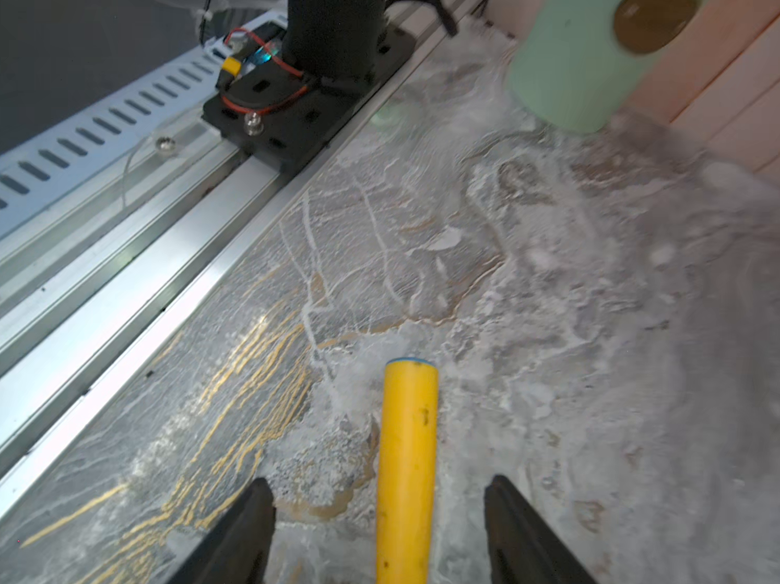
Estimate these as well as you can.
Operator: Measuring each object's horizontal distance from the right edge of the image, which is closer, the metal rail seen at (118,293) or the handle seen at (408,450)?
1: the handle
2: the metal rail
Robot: 1
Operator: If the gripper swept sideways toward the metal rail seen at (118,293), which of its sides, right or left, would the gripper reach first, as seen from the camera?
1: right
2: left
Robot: 1
